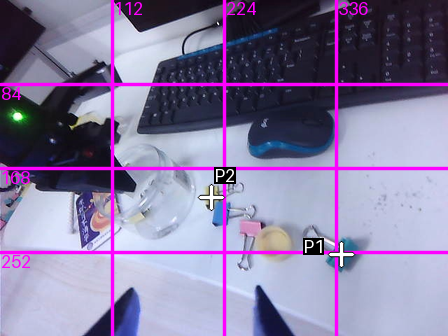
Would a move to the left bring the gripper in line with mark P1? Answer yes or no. no
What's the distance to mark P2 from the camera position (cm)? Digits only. 37.1
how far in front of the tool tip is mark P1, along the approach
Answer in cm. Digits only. 12.5
